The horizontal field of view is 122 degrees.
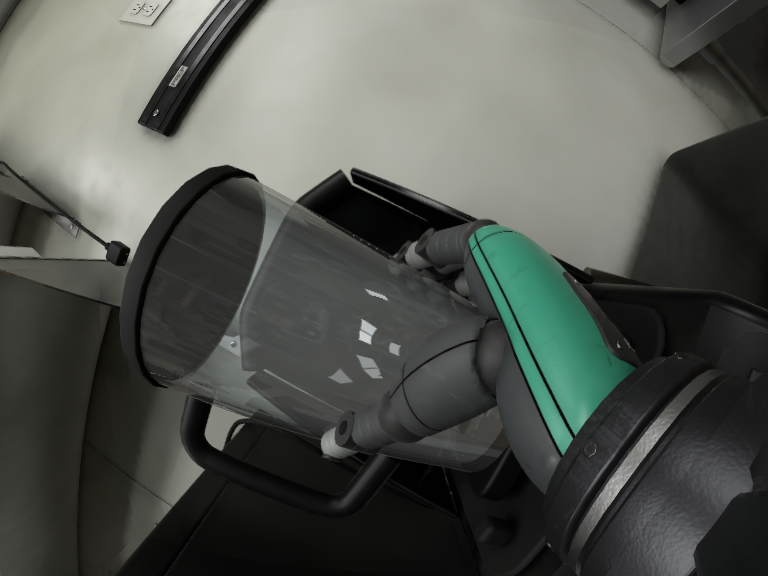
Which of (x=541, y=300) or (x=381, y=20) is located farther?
(x=381, y=20)

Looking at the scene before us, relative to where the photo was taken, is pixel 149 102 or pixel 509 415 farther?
pixel 149 102

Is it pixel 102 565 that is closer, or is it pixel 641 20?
pixel 641 20

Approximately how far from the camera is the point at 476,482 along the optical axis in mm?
174

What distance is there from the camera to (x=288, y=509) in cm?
26.8

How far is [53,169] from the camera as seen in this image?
475 millimetres

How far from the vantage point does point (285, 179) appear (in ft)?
1.589

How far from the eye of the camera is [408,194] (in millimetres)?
257

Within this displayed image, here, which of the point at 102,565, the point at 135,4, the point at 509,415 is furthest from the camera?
the point at 102,565

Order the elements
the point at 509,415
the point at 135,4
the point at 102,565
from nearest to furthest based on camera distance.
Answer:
the point at 509,415
the point at 135,4
the point at 102,565

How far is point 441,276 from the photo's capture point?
0.218 meters

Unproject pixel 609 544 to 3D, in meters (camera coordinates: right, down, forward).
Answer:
(0.039, 0.044, 0.043)

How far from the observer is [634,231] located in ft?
1.618

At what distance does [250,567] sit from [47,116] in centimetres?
88.6

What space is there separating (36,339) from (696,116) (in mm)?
1200

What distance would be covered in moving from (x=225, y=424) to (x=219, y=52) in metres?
0.601

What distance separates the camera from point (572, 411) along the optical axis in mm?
67

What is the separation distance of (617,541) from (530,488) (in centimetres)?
14.1

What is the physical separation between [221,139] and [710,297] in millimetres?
582

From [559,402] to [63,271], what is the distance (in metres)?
0.492

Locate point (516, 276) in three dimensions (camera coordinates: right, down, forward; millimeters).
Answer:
(39, -3, 102)

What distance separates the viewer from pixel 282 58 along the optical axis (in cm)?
47.5

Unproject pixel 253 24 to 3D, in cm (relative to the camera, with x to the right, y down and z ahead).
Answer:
(-22.1, -44.6, 47.1)
